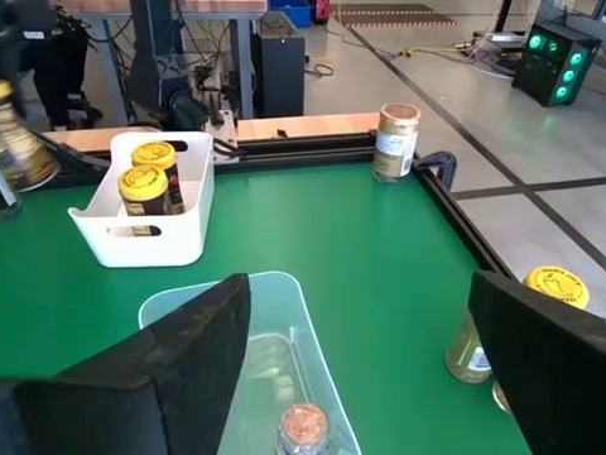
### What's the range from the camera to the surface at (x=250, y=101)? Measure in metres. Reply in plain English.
The range from the camera to the surface at (x=250, y=101) is 2.320 metres.

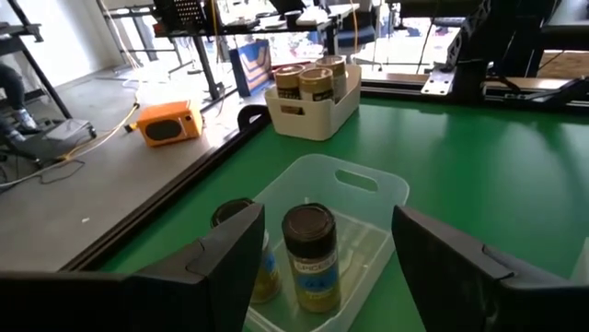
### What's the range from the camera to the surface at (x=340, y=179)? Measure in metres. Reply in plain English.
The range from the camera to the surface at (x=340, y=179) is 0.395 metres.

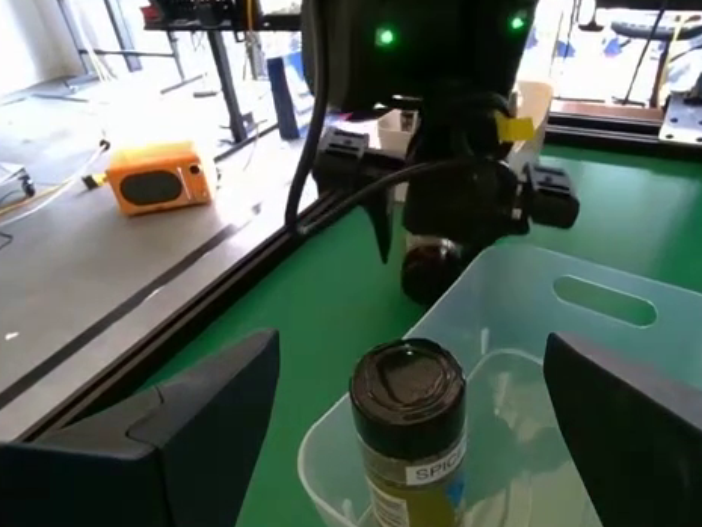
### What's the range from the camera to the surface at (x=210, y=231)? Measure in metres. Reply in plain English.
The range from the camera to the surface at (x=210, y=231) is 2.232 metres.

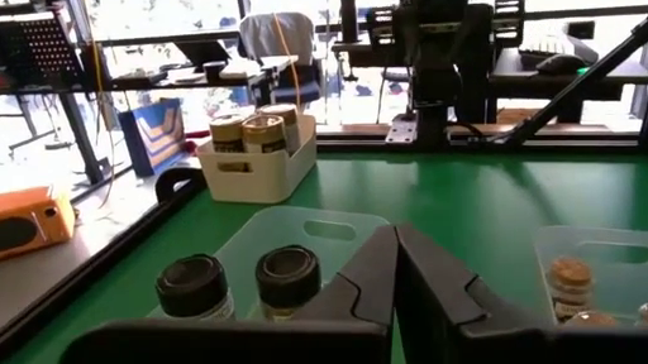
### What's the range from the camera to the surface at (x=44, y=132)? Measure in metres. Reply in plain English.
The range from the camera to the surface at (x=44, y=132) is 3.871 metres.

